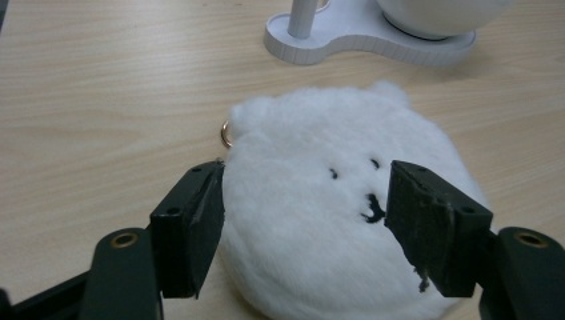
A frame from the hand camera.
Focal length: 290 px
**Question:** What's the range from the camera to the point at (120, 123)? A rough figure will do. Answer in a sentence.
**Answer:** Looking through the camera, the point at (120, 123) is about 18 cm away.

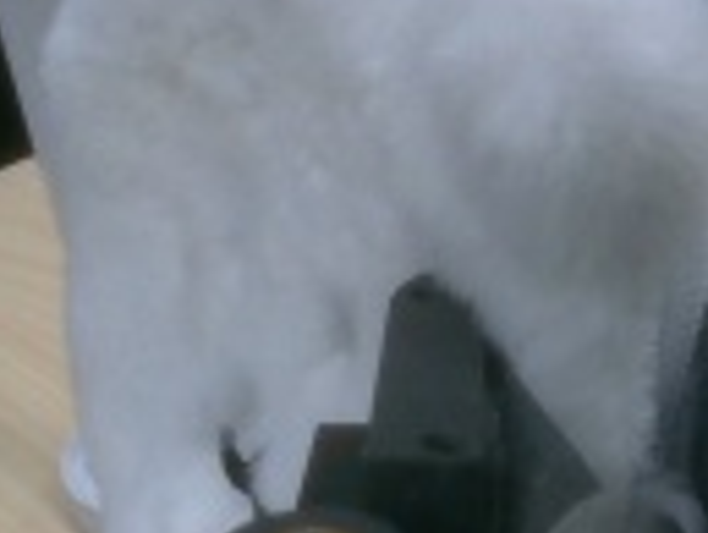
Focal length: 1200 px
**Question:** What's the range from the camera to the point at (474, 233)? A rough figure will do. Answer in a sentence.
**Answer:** Looking through the camera, the point at (474, 233) is about 9 cm away.

